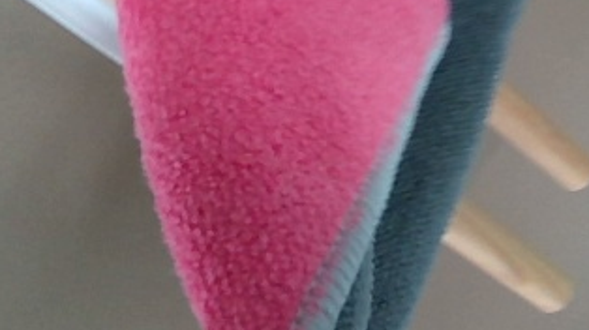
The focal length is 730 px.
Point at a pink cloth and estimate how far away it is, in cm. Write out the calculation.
Position in the image: (282, 0)
Endpoints: (124, 51), (445, 24)
Apparent size = sqrt((445 - 124)^2 + (51 - 24)^2) = 322 px
Actual size ≈ 6.1 cm
Distance = focal length * actual size / apparent size = 730 * 6.1 / 322 = 13.8 cm
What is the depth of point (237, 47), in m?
0.129
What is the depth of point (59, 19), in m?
0.279
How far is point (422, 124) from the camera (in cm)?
17.0
